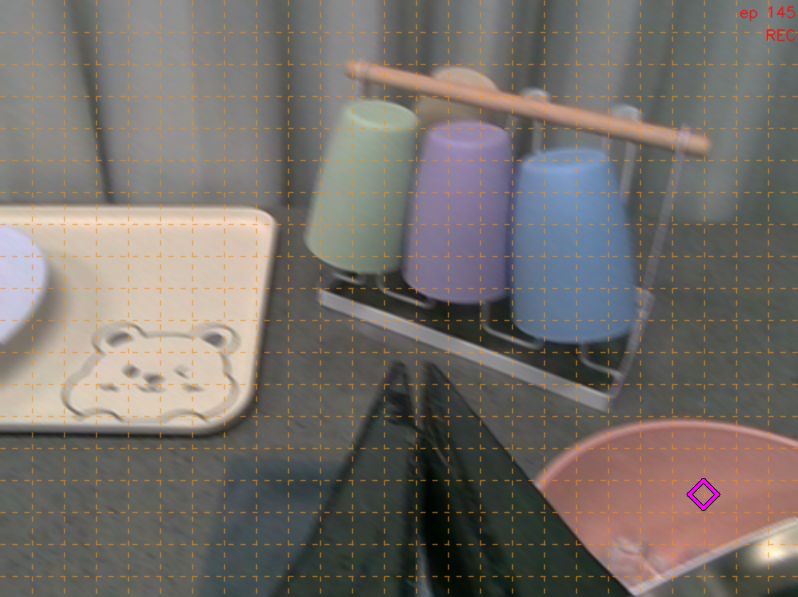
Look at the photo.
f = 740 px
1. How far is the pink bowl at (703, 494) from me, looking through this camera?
Looks like 0.344m.
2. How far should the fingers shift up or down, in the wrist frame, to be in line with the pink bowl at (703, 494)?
Should be 0.216m down.
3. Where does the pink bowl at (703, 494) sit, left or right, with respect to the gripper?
Right for the pink bowl at (703, 494).
